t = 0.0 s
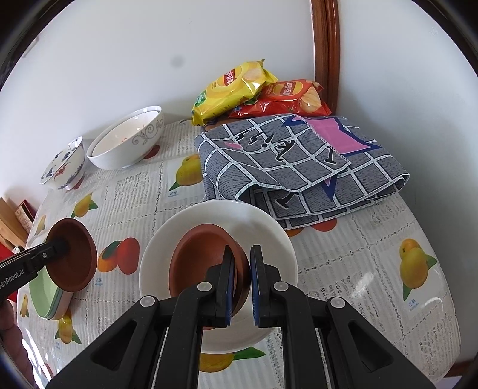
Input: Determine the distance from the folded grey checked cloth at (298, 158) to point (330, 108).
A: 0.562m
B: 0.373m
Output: B: 0.373m
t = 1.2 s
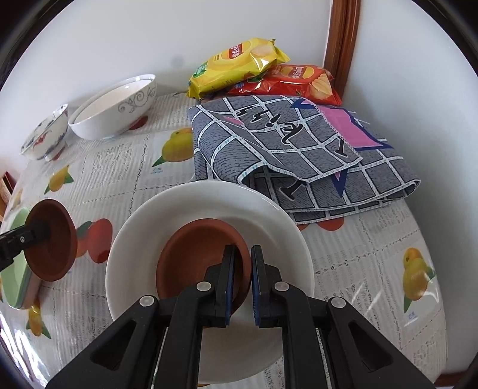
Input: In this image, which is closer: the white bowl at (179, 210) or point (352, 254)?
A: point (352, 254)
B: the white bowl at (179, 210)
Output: B: the white bowl at (179, 210)
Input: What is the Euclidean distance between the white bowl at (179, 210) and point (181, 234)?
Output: 0.017m
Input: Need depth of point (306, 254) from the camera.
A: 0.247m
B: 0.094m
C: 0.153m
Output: B: 0.094m
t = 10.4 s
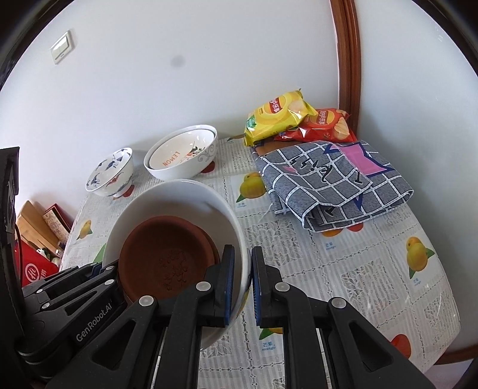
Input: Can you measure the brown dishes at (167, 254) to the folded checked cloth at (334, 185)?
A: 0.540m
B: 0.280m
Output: B: 0.280m
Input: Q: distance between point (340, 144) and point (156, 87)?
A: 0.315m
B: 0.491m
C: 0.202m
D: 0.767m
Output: B: 0.491m
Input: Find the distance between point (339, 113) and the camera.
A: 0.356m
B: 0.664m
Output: A: 0.356m
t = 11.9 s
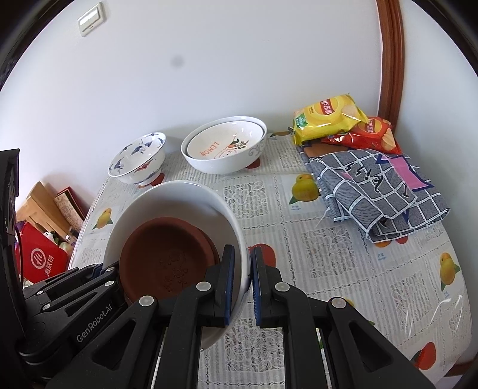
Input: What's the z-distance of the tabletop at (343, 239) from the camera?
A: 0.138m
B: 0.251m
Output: B: 0.251m
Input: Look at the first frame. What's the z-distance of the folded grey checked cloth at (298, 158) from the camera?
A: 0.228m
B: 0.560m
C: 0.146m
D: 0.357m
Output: A: 0.228m
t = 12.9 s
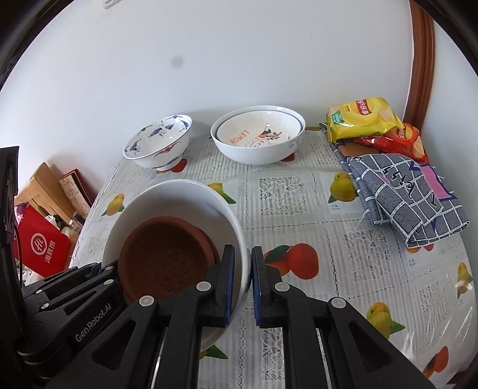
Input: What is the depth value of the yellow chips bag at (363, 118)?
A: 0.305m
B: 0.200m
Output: A: 0.305m
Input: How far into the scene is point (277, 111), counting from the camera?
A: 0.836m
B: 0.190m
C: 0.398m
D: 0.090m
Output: C: 0.398m
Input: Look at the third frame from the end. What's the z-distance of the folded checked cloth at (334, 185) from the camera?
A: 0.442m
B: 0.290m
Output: B: 0.290m
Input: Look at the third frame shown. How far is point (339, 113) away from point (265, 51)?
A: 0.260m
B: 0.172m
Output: A: 0.260m
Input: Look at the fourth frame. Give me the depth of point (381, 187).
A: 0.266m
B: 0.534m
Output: A: 0.266m
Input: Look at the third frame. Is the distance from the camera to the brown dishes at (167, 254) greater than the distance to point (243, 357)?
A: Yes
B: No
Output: B: No
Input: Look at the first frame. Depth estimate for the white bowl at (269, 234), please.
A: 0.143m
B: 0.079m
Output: A: 0.143m
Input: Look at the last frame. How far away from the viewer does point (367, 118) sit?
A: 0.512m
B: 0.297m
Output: B: 0.297m
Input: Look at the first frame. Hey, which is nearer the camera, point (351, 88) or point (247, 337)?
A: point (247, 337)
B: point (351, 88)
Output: A: point (247, 337)
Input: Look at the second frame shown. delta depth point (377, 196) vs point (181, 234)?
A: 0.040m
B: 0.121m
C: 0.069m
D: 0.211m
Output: A: 0.040m
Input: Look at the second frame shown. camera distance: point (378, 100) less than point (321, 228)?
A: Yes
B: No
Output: B: No
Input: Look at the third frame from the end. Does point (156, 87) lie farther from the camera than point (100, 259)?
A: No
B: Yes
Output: B: Yes
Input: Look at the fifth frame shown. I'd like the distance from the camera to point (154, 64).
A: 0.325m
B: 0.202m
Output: A: 0.325m
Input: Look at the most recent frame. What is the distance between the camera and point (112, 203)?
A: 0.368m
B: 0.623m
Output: A: 0.368m
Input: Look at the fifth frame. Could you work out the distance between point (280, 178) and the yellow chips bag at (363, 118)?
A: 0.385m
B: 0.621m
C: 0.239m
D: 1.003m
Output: C: 0.239m
